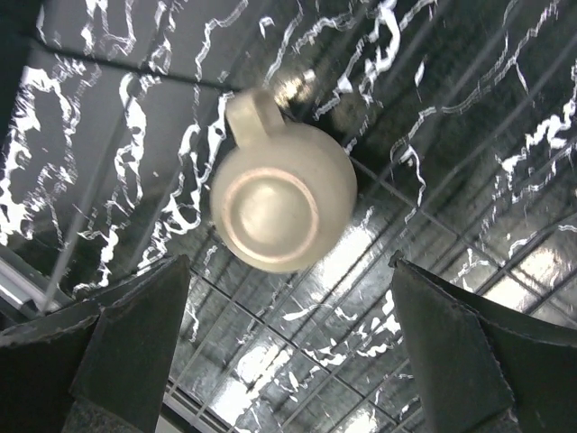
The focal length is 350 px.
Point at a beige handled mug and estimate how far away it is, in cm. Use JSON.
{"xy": [283, 191], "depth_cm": 13.8}
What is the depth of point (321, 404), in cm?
26.0
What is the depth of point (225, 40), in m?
0.205
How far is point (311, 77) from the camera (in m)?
0.199
